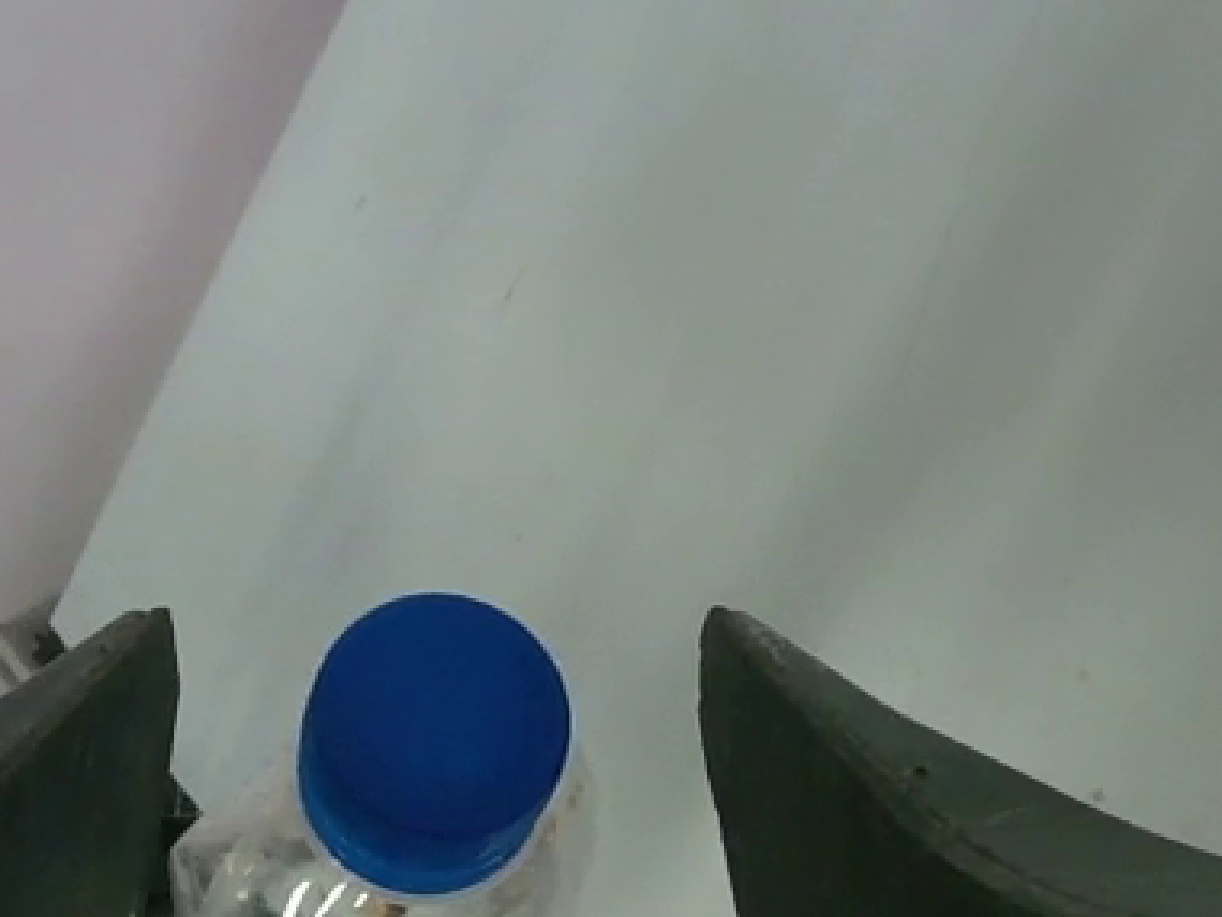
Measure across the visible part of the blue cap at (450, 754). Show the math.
True span ≈ 2.9 cm
Edge pixels: (312, 685), (548, 803)
Span in pixels = √((548 − 312)² + (803 − 685)²) = 264 px
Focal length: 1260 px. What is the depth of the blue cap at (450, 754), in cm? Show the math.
Distance = focal length × true span ÷ span in pixels = 1260 × 2.9 ÷ 264 = 13.8 cm
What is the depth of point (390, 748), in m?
0.137
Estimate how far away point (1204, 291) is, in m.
0.399
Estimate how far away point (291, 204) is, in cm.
75.7
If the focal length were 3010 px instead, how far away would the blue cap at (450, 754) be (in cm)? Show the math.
Distance = focal length × true span ÷ span in pixels = 3010 × 2.9 ÷ 264 = 33.1 cm
